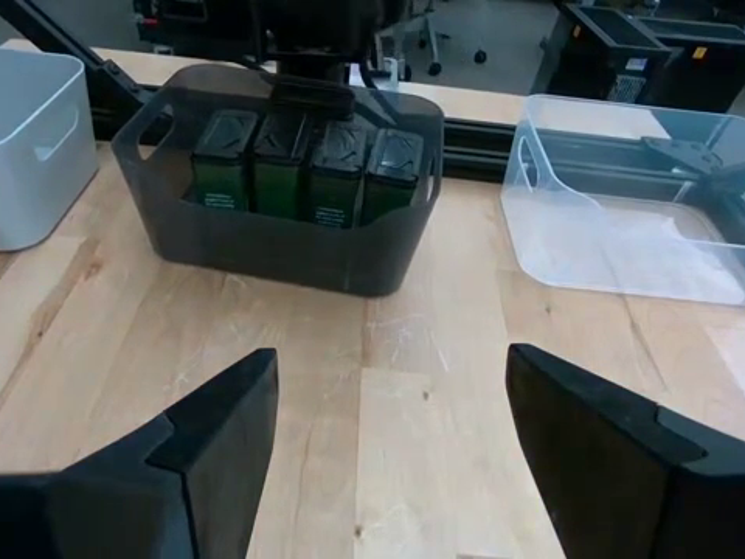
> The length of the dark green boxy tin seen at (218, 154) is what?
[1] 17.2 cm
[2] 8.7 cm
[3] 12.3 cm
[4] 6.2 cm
[4]
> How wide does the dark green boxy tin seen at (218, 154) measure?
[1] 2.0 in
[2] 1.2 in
[2]
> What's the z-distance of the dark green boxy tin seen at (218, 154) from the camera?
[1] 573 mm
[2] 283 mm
[2]
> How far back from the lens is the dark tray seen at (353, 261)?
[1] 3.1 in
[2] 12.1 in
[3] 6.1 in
[2]
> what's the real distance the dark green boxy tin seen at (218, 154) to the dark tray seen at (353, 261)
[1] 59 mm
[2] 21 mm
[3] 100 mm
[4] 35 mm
[3]
